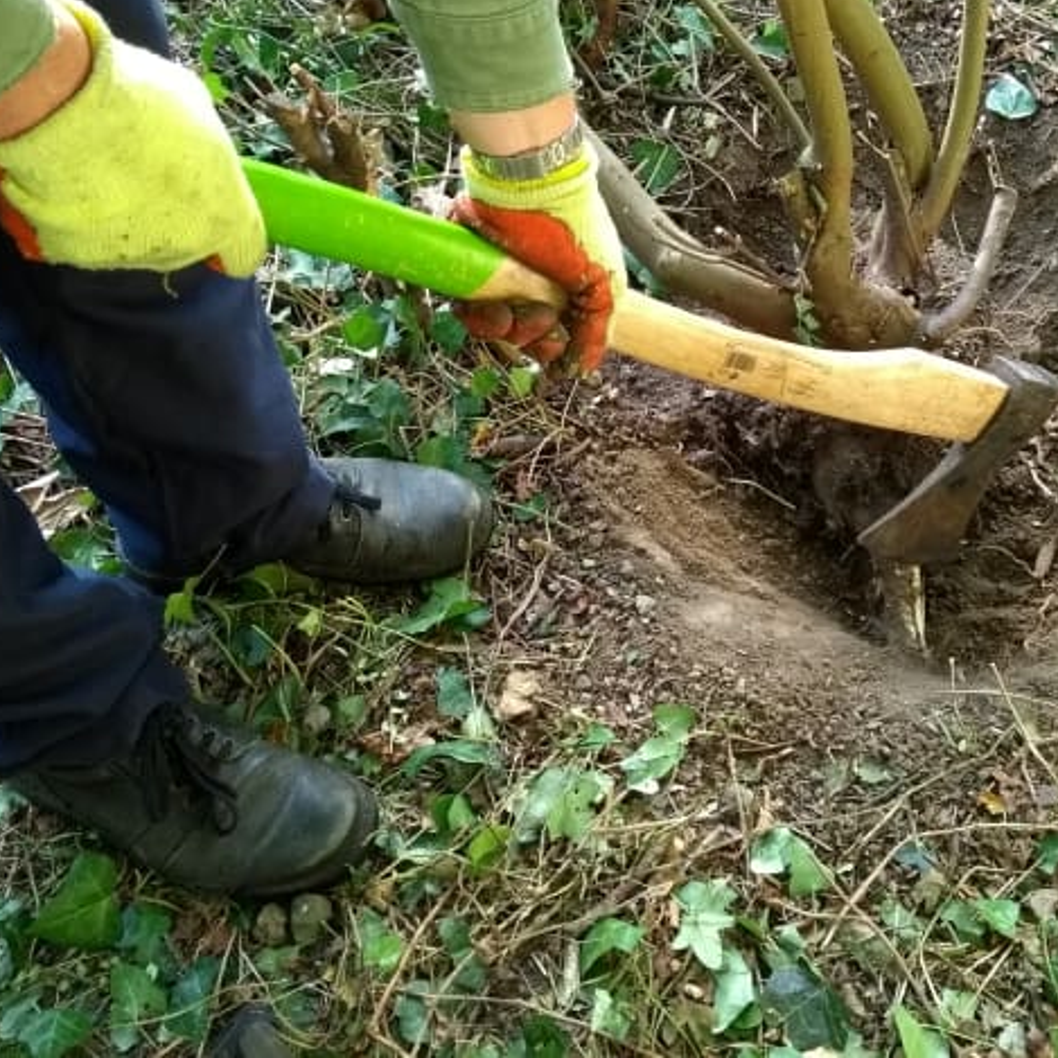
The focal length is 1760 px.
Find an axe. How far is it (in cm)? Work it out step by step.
Position in the image: (704, 348)
Opposite edges: (251, 186), (1002, 456)
Apparent size = √((1002 − 251)² + (456 − 186)²) = 798 px
Actual size ≈ 54.3 cm
Depth = focal length × actual size / apparent size = 1760 × 54.3 / 798 = 119.8 cm
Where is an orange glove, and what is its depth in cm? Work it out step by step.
Position in the image: (556, 253)
Opposite edges: (529, 181), (576, 373)
Apparent size = √((576 − 529)² + (373 − 181)²) = 198 px
Actual size ≈ 11.8 cm
Depth = focal length × actual size / apparent size = 1760 × 11.8 / 198 = 104.9 cm
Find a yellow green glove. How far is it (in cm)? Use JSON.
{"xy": [113, 170], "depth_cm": 89.3}
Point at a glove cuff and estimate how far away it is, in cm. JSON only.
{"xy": [71, 104], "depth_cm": 86.8}
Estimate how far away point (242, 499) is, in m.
1.137
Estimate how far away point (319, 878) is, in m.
1.131
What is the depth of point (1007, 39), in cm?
158.1
